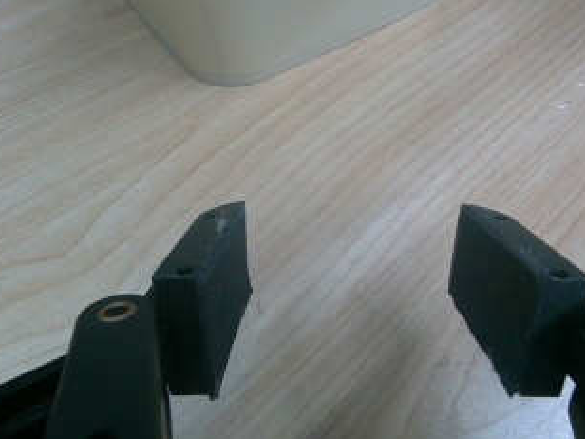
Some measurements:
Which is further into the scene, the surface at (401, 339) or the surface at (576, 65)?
the surface at (576, 65)
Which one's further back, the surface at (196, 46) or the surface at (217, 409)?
the surface at (196, 46)
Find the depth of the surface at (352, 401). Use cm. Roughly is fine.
11cm
